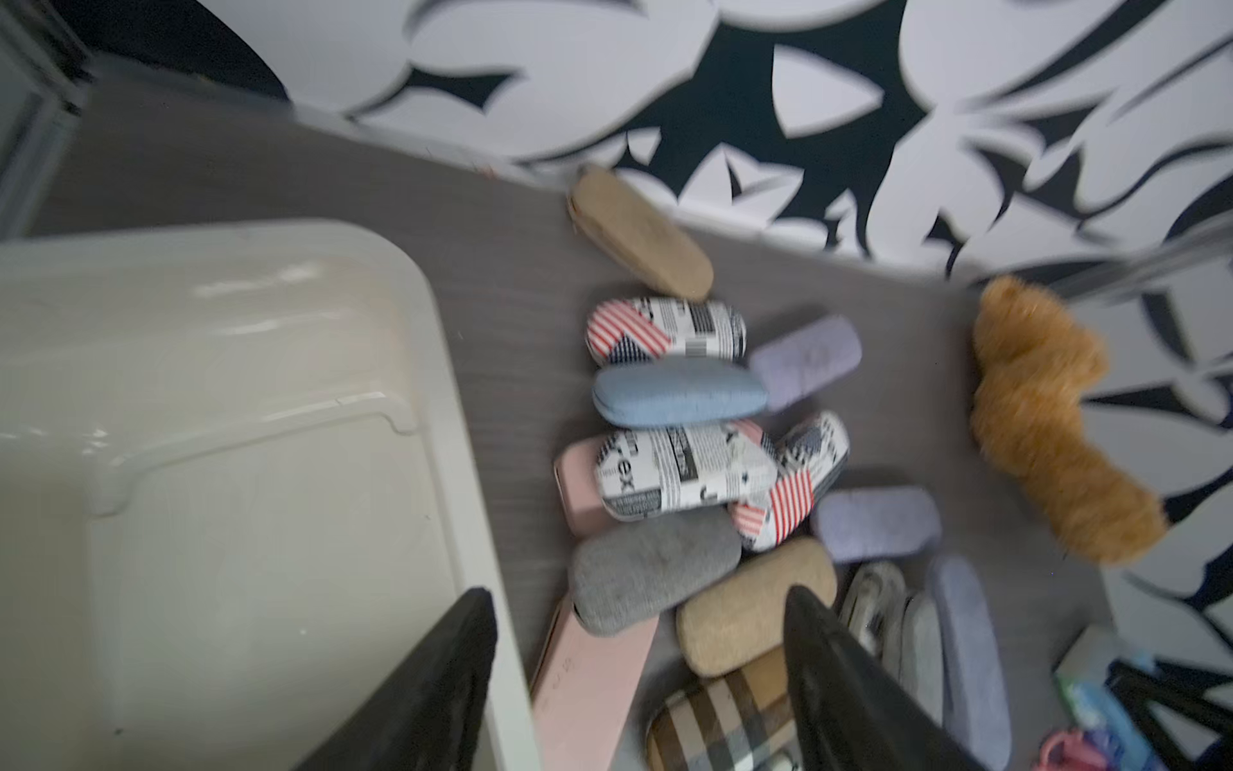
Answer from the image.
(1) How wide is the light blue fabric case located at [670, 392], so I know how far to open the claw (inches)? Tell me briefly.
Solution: I'd estimate 2.1in.
